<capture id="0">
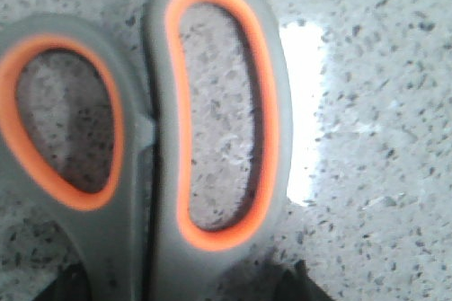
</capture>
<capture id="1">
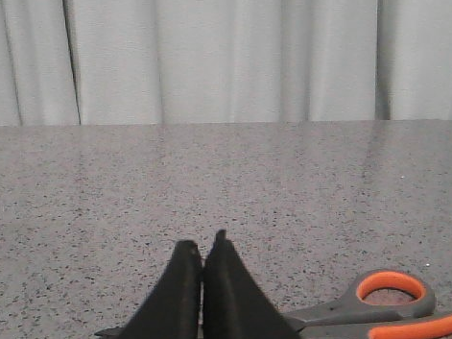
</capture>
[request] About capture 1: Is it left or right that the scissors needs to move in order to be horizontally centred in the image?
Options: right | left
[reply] left
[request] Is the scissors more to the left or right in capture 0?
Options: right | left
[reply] left
